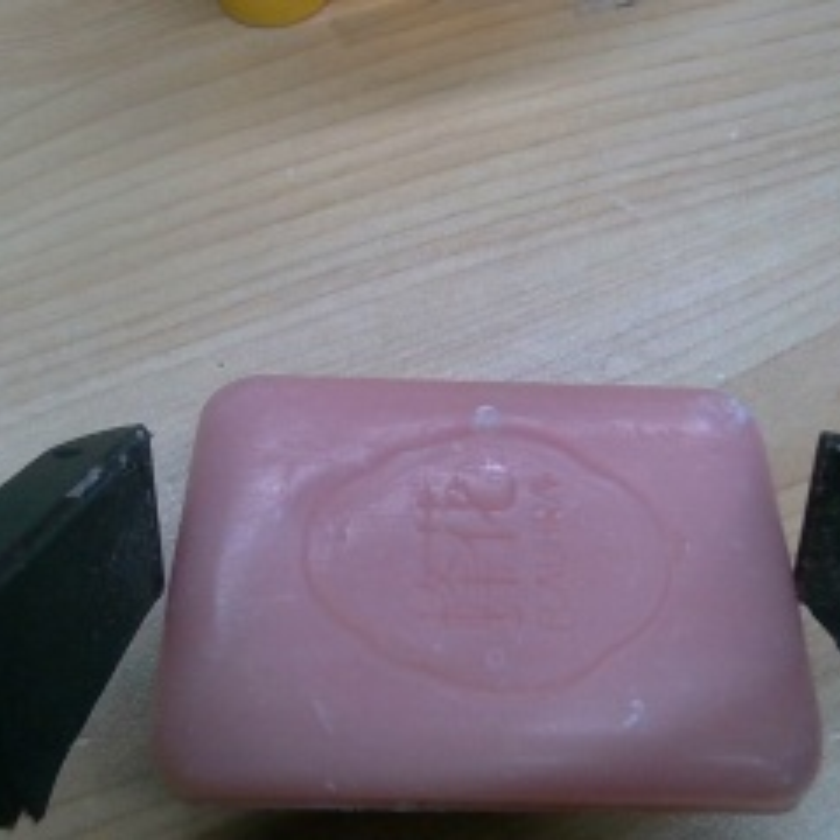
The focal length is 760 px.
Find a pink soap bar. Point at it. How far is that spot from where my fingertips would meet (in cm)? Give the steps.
Where the fingertips would meet: pixel (467, 470), depth: about 11.4 cm
Pink soap bar: pixel (481, 610), depth: about 7.4 cm
Ahead = object depth - fingertip depth = 7.4 - 11.4 = -4.0 cm
Right of the fingertips: about -0.2 cm
Down from the fingertips: about 1.1 cm
Distance = sqrt(ahead^2 + right^2 + down^2) = sqrt((-4.0)^2 + (-0.2)^2 + 1.1^2) = 4.2 cm
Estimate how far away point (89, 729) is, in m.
0.11
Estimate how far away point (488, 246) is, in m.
0.15
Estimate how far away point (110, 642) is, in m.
0.08
